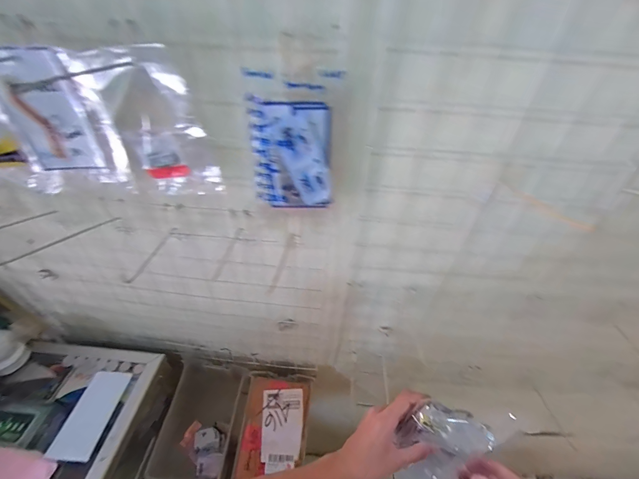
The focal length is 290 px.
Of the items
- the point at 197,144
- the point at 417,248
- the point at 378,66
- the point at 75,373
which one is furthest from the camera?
the point at 75,373

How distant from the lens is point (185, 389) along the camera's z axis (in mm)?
784

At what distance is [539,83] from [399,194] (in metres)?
0.201

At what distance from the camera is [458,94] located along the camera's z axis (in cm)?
34.3

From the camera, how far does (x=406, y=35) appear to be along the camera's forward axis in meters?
0.305

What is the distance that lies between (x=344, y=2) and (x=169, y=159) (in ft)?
0.910

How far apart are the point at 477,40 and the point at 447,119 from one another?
0.083m

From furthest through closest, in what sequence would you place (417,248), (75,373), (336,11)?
(75,373), (417,248), (336,11)

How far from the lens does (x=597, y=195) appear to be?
40.4 centimetres

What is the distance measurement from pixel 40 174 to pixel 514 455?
189.1 centimetres

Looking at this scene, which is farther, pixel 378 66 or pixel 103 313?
pixel 103 313

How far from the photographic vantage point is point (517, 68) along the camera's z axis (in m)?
0.317

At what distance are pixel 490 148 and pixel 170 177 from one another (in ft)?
1.407

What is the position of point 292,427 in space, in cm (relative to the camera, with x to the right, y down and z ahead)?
(-6.7, 45.8, 71.2)

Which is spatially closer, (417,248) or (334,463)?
(334,463)

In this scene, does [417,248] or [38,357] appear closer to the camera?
[417,248]

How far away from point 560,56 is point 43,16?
614mm

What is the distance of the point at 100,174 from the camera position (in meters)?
0.396

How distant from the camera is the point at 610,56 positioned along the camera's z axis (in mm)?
307

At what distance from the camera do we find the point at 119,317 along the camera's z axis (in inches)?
28.49

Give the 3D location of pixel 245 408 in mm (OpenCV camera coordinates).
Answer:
(-183, 421, 728)

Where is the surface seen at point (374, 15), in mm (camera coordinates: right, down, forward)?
(55, -225, 294)

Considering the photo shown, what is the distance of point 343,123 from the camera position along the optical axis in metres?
0.347
